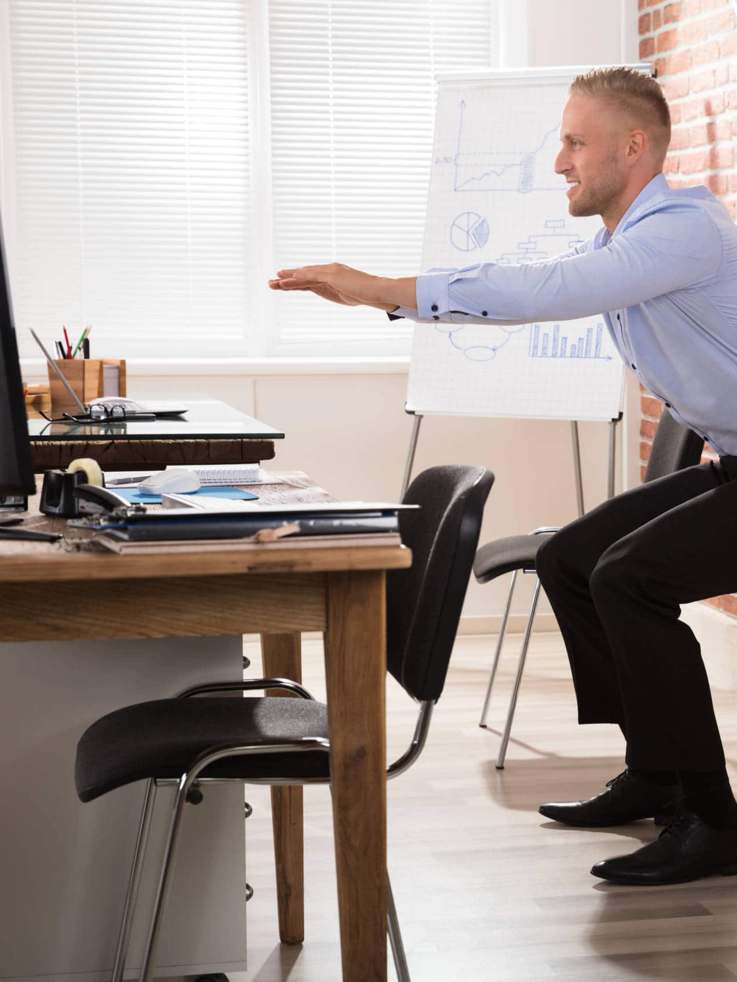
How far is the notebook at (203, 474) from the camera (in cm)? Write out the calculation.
Opposite edges: (105, 478), (276, 475)
True size ~ 27.4 cm
Apparent size = sqrt((276 - 105)**2 + (478 - 475)**2) = 171 px
Focal length ~ 1420 px
Depth = focal length * true size / apparent size = 1420 * 27.4 / 171 = 227.5 cm
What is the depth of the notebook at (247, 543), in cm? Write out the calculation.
Opposite edges: (101, 545), (401, 543)
True size ~ 33.2 cm
Apparent size = sqrt((401 - 101)**2 + (545 - 543)**2) = 300 px
Depth = focal length * true size / apparent size = 1420 * 33.2 / 300 = 157.1 cm
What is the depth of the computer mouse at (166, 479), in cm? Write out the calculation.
Opposite edges: (139, 485), (200, 483)
True size ~ 9.2 cm
Apparent size = sqrt((200 - 139)**2 + (485 - 483)**2) = 61 px
Depth = focal length * true size / apparent size = 1420 * 9.2 / 61 = 214.2 cm
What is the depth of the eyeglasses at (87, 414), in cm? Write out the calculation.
Opposite edges: (39, 414), (156, 414)
True size ~ 25.7 cm
Apparent size = 156 - 39 = 117 px
Depth = focal length * true size / apparent size = 1420 * 25.7 / 117 = 311.9 cm
